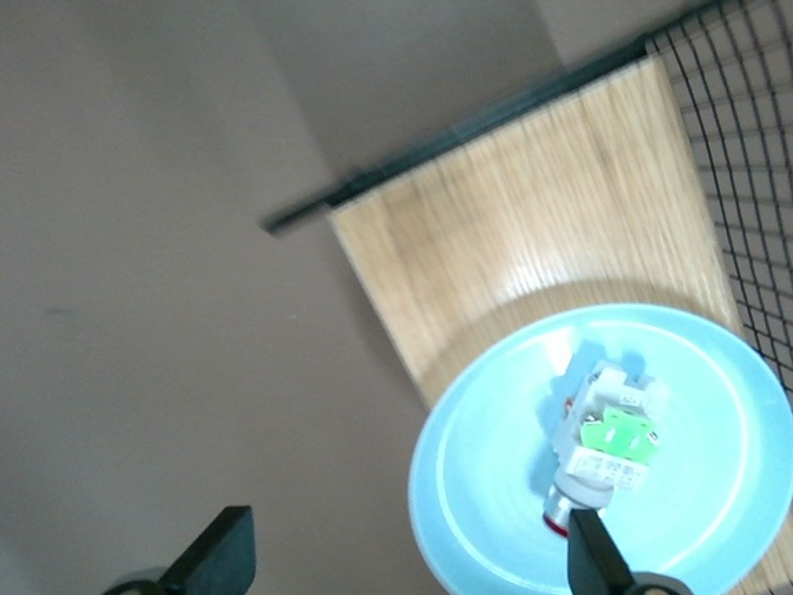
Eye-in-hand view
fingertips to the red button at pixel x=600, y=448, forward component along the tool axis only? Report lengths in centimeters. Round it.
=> Approx. 7 centimeters
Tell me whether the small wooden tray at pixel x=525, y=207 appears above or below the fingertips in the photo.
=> Above
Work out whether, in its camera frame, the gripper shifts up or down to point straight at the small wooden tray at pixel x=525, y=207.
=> Up
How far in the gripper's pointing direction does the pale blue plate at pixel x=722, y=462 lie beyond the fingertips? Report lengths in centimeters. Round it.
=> Approx. 10 centimeters
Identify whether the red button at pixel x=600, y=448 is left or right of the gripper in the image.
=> Right
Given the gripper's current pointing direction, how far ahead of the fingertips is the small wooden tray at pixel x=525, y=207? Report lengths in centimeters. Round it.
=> Approx. 8 centimeters
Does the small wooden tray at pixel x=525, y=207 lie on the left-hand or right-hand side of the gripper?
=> Right
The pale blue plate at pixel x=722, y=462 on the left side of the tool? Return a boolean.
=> False
